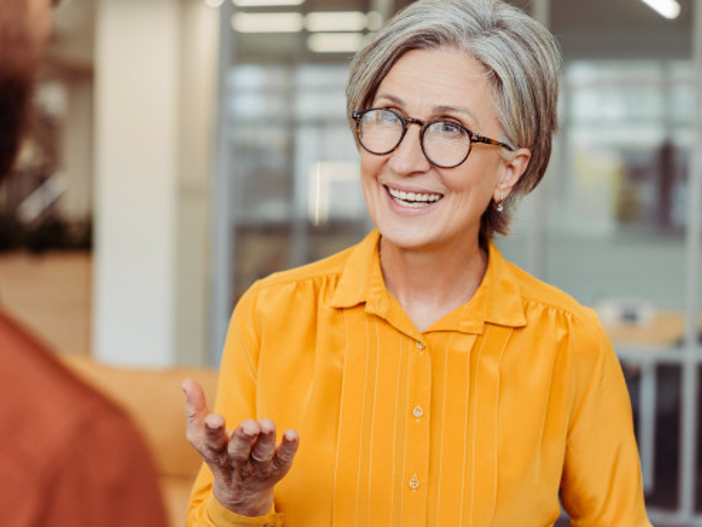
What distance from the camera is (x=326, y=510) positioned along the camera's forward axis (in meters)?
1.48

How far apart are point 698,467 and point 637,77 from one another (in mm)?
2122

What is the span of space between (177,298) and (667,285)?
3.03m

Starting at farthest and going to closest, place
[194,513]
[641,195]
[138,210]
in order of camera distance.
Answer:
[138,210], [641,195], [194,513]

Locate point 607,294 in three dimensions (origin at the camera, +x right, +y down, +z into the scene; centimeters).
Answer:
(140, 17, 546)

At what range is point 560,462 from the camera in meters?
1.51

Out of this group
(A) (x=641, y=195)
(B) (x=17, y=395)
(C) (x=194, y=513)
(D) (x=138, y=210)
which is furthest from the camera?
(D) (x=138, y=210)

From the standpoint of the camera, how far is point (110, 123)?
21.3 ft

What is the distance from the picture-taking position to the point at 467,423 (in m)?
1.50

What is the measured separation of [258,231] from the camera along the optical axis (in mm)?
6179

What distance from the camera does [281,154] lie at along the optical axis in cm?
611

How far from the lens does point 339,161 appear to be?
19.6 ft

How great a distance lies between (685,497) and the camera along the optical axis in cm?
536

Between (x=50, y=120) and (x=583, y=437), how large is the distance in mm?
10303

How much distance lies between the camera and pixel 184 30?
633 centimetres

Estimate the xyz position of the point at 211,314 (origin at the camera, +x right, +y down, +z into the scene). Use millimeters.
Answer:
(-888, 322, 6251)

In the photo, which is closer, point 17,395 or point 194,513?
point 17,395

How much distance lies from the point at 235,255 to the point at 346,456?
481cm

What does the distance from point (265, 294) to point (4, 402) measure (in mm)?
989

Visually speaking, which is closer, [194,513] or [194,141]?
[194,513]

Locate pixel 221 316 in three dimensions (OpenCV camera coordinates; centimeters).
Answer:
(-82, 34, 622)

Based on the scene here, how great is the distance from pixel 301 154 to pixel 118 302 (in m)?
1.65

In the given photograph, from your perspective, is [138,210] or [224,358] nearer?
[224,358]
